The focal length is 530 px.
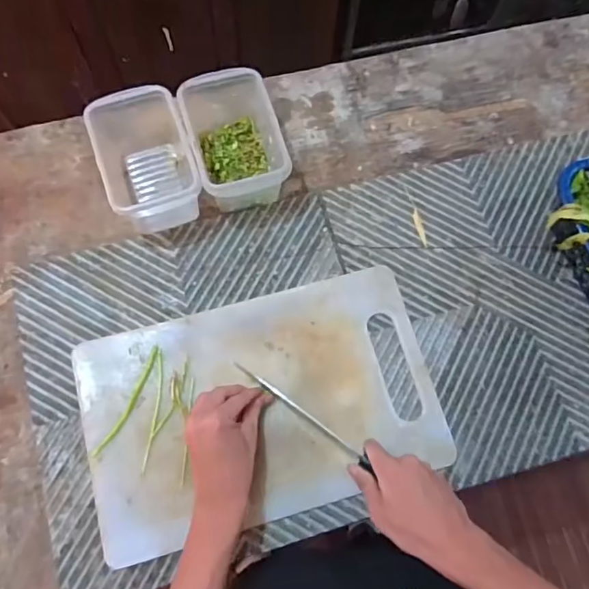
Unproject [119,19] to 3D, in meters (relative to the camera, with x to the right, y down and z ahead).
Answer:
(-0.408, -0.643, 1.231)

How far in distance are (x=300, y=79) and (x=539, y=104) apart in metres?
0.344

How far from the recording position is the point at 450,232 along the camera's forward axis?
2.242 ft

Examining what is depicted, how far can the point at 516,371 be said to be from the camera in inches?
24.91

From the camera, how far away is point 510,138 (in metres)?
0.732

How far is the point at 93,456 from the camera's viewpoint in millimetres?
584

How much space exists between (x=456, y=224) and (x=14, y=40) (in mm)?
1090

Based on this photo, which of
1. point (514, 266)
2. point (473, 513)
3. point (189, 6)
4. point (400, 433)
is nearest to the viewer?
point (400, 433)

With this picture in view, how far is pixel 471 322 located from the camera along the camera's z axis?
65.1 centimetres

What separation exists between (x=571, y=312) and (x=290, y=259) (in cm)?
35.9

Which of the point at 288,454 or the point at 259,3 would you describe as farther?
the point at 259,3

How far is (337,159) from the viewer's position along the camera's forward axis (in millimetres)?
719

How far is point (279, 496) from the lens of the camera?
588mm

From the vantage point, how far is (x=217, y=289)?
652mm

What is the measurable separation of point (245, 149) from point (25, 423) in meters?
0.431

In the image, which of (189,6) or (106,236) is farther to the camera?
(189,6)

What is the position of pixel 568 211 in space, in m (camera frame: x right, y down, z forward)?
(0.306, -0.093, 0.588)

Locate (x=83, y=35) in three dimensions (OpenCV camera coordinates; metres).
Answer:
(-0.494, -0.608, 1.235)

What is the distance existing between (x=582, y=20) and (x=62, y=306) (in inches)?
33.40

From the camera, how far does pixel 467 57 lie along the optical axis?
0.773 m

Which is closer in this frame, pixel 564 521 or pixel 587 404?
pixel 587 404

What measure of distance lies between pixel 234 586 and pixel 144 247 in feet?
1.331

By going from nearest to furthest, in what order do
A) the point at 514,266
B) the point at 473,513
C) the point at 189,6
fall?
1. the point at 514,266
2. the point at 189,6
3. the point at 473,513
